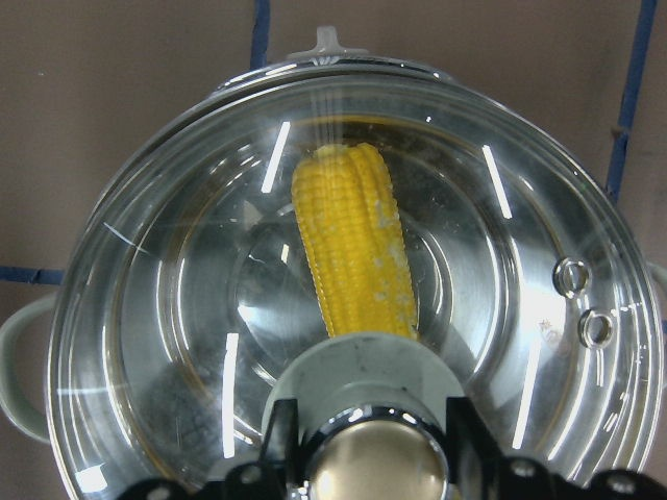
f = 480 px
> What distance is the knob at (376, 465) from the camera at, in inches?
5
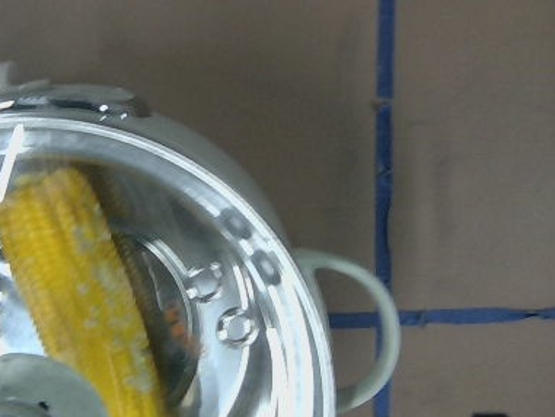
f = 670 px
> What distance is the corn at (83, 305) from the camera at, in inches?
12
